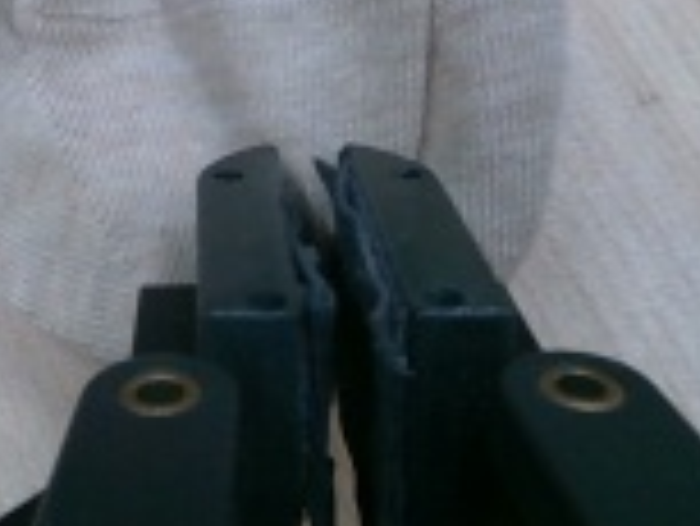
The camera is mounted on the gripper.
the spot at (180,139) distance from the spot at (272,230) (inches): 0.9
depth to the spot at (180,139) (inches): 3.8
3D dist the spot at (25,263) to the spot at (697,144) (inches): 3.3
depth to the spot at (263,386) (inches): 2.7
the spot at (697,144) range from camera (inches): 5.2
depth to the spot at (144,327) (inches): 3.0
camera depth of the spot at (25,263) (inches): 3.8
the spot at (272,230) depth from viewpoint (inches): 3.1
